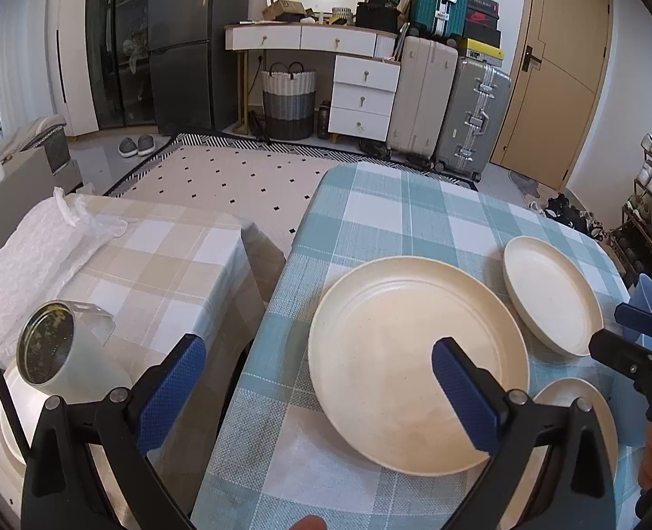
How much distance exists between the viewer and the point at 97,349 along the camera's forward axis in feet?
0.592

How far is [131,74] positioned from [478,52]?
96.18 inches

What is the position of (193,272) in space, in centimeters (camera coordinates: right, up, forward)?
(-19.1, -1.2, 36.3)

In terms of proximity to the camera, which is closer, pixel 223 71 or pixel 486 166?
pixel 223 71

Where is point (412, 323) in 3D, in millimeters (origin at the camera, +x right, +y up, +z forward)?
(82, -55, 244)

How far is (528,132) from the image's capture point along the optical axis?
158.8 cm

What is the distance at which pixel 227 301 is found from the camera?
0.401 m

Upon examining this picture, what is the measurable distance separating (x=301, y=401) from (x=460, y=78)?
5.368ft

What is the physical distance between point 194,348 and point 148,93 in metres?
2.299

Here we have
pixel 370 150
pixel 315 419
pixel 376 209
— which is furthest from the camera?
pixel 370 150

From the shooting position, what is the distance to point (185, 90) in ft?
4.389

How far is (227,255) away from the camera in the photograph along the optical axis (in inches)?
15.48

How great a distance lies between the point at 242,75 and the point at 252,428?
6.653 ft

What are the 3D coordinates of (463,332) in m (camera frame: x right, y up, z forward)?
(0.137, -0.068, 0.241)

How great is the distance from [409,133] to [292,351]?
1.588 meters

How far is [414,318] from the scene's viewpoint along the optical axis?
248 mm

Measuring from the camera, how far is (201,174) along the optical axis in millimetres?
1285

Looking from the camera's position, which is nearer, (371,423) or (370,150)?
(371,423)

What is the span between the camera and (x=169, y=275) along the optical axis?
1.158 feet

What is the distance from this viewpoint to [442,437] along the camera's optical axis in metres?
0.170

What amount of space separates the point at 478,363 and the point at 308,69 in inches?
71.59

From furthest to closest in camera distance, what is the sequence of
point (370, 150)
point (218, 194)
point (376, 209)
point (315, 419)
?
1. point (370, 150)
2. point (218, 194)
3. point (376, 209)
4. point (315, 419)
